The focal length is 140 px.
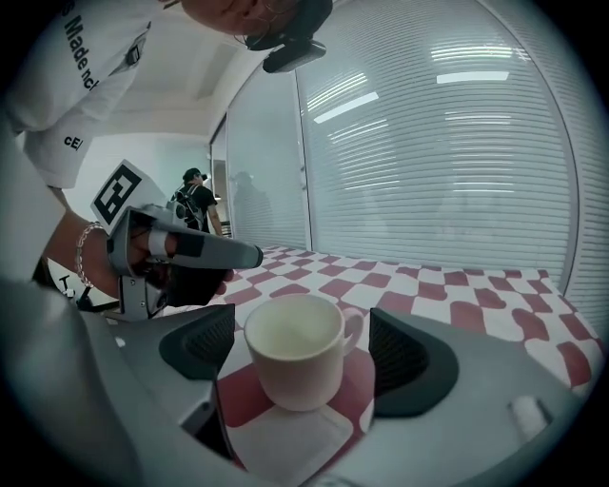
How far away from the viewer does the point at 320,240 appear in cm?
70.0

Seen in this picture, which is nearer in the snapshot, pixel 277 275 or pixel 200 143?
pixel 277 275

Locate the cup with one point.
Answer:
(295, 347)

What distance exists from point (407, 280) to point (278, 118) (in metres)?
1.056

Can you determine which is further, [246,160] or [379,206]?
[246,160]

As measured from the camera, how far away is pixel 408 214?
42.4 cm

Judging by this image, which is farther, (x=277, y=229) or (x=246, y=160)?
(x=246, y=160)

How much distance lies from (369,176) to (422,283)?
0.410 meters

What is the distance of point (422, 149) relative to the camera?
0.346m

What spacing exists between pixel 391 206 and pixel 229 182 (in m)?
1.490

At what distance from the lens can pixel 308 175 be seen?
680 mm

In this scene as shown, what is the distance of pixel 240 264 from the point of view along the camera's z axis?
0.368 feet

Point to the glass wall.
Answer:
(458, 143)

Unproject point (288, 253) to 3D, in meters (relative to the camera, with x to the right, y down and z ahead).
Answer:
(-0.069, 0.062, 0.709)

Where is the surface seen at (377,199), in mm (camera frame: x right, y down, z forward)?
(278, -156, 491)

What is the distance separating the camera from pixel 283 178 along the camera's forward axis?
2.616 ft

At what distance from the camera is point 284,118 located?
702 millimetres

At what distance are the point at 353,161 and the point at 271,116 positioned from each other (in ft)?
2.301

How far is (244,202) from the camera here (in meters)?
1.186
